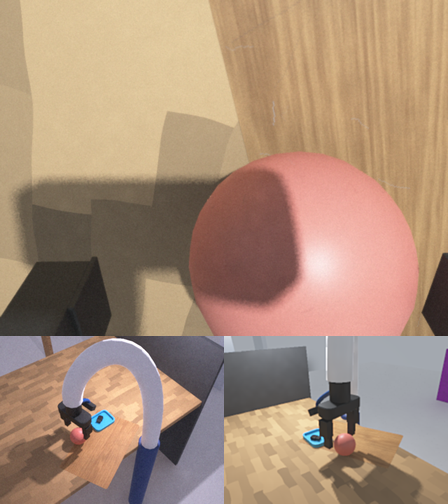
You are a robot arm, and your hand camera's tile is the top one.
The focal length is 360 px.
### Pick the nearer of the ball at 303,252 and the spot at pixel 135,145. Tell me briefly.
The ball at 303,252, by the look of it.

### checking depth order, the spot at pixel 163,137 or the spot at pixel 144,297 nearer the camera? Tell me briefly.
The spot at pixel 163,137, I think.

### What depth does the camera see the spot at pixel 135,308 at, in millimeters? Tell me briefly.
Somewhere near 184 millimeters.

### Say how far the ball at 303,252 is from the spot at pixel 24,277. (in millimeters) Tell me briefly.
About 151 millimeters.

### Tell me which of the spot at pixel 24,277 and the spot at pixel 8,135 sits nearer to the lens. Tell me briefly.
The spot at pixel 8,135 is closer.

